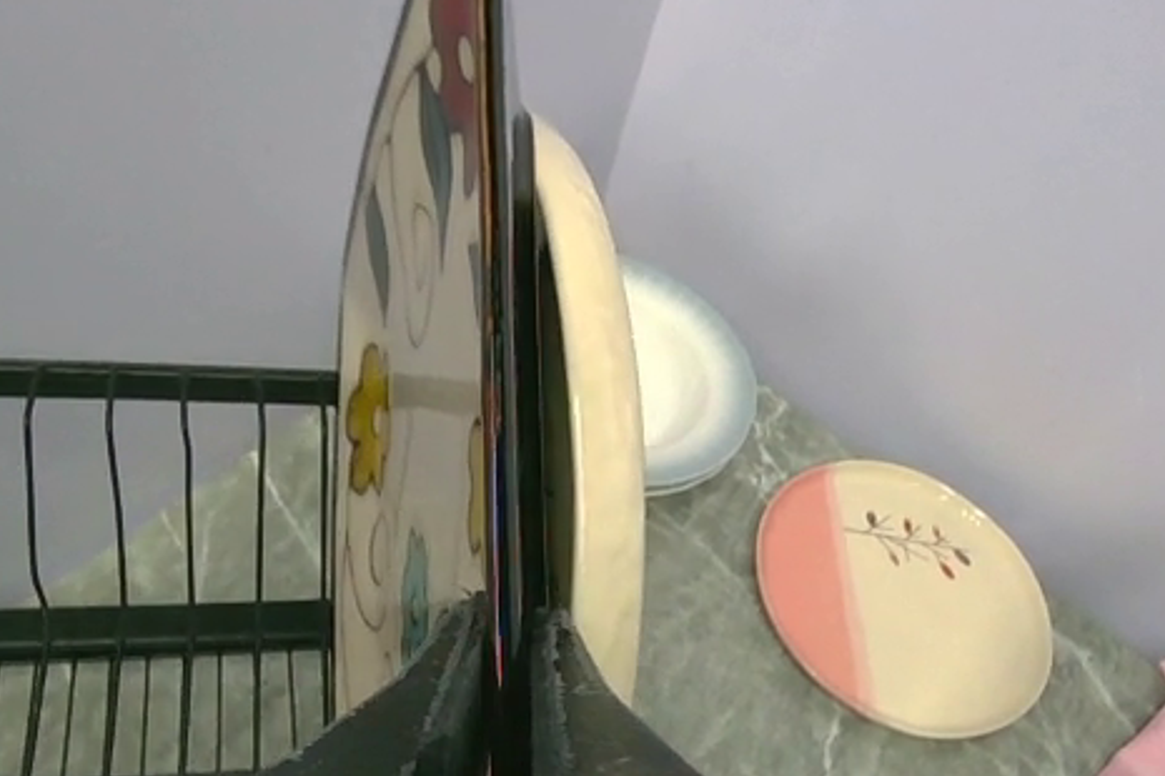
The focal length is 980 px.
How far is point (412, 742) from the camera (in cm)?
9.2
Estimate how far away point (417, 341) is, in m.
0.207
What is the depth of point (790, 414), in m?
0.739
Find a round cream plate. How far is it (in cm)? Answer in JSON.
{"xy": [905, 604], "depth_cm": 65.1}
